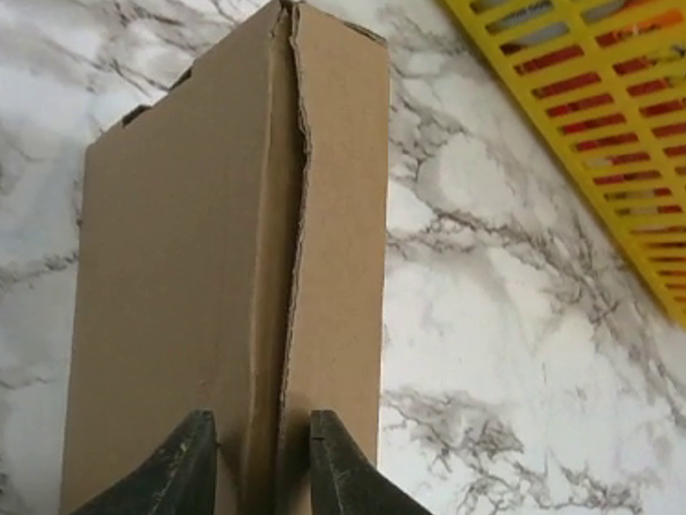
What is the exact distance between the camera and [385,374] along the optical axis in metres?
0.349

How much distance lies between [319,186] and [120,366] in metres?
0.092

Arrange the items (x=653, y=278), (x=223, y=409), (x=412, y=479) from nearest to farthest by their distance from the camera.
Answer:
(x=223, y=409), (x=412, y=479), (x=653, y=278)

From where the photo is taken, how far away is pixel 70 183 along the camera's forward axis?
25.8cm

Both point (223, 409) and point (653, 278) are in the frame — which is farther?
point (653, 278)

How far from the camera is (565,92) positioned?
1.313 feet

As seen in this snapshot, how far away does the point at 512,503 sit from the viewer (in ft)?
1.318

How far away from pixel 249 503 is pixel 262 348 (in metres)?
0.031

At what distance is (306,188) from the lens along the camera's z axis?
0.508ft

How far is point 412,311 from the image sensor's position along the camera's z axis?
36.6 cm

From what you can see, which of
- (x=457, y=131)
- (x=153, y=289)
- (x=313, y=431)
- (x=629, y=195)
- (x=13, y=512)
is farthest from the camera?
(x=629, y=195)

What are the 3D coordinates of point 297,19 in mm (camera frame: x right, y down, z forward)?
(-10, -51, 161)

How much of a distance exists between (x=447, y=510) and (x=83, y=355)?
0.216 meters

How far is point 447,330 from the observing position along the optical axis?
0.381 metres

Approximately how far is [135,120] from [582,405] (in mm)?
342

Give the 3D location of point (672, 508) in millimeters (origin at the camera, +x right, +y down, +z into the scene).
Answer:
(237, 181, 519)

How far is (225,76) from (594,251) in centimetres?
36.0

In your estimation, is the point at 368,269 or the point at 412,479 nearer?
the point at 368,269

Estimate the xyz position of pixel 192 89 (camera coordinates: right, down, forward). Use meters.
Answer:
(-0.040, -0.044, 0.192)

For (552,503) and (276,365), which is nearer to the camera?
(276,365)

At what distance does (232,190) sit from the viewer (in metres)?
0.162

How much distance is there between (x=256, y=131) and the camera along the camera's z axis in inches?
6.20
